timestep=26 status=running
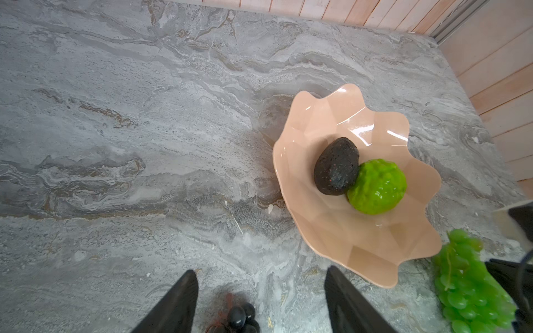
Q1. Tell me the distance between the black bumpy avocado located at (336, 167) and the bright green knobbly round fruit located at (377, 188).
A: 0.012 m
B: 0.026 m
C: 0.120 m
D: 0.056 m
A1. D

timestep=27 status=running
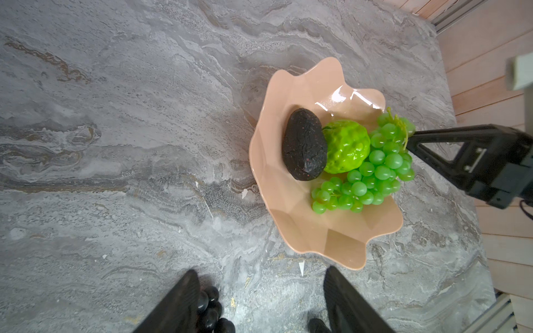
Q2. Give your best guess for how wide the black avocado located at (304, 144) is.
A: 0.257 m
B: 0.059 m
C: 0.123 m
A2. B

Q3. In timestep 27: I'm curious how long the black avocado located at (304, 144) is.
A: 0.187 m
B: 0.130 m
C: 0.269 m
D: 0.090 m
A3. D

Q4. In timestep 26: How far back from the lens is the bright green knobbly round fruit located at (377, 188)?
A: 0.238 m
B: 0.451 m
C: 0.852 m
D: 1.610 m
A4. A

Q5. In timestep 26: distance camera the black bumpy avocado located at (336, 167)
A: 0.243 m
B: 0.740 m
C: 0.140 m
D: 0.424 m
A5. A

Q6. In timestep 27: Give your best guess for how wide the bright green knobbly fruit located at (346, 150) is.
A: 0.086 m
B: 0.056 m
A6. B

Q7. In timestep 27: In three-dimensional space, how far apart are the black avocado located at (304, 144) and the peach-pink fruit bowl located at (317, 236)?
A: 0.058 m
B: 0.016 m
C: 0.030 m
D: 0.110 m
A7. D

